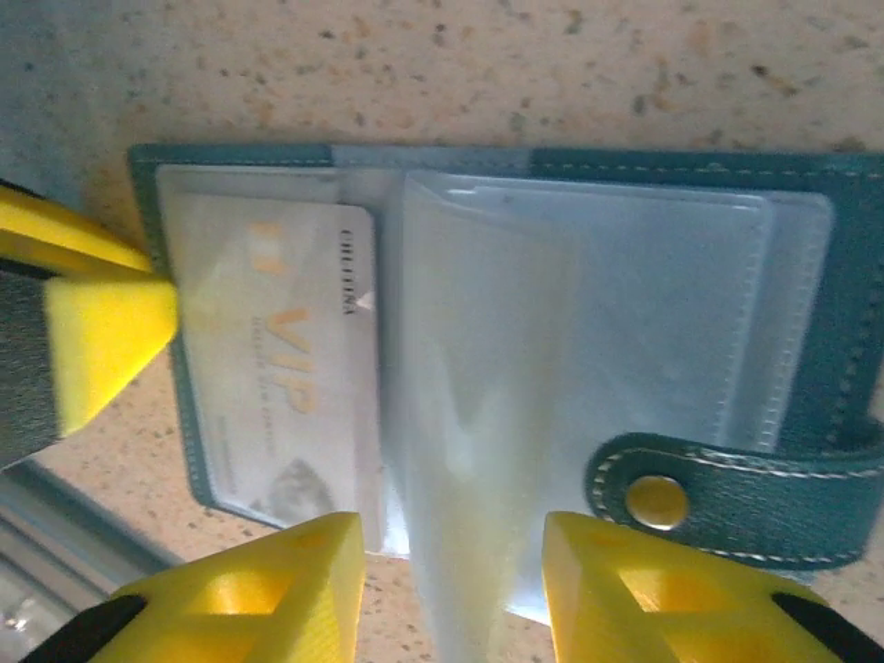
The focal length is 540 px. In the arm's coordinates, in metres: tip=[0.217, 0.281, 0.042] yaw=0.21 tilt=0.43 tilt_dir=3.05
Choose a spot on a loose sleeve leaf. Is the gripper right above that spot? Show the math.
Loose sleeve leaf: at (484, 551)
Going straight down, the gripper lands at: (500, 461)
Error right in the image ≈ -0.003 m
Error up in the image ≈ -0.025 m
Image right, in the arm's axes = (cos(yaw), sin(yaw)) = (cos(0.21), sin(0.21)) = (0.978, 0.208)
Image up, in the arm's axes = (-sin(yaw), cos(yaw)) = (-0.208, 0.978)
Move = error right × image right + error up × image up = -0.003 × (0.978, 0.208) + (-0.025) × (-0.208, 0.978) = (0.002, -0.025) m
New position = tip + move = (0.217, 0.281) + (0.002, -0.025) = (0.219, 0.256) m
Distance to move = √(0.002² + (-0.025)²) = 0.025 m
Lined up (within 0.02 m)? 0.025 ≥ 0.02, so no
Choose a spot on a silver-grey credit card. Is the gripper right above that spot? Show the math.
Silver-grey credit card: at (278, 375)
Going straight down, the gripper lands at: (500, 461)
Error right in the image ≈ -0.057 m
Error up in the image ≈ 0.011 m
Image right, in the arm's axes = (cos(yaw), sin(yaw)) = (cos(0.21), sin(0.21)) = (0.978, 0.208)
Image up, in the arm's axes = (-sin(yaw), cos(yaw)) = (-0.208, 0.978)
Move = error right × image right + error up × image up = -0.057 × (0.978, 0.208) + 0.011 × (-0.208, 0.978) = (-0.058, -0.001) m
New position = tip + move = (0.217, 0.281) + (-0.058, -0.001) = (0.159, 0.280) m
Distance to move = √((-0.058)² + (-0.001)²) = 0.058 m
Lined up (within 0.02 m)? 0.058 ≥ 0.02, so no
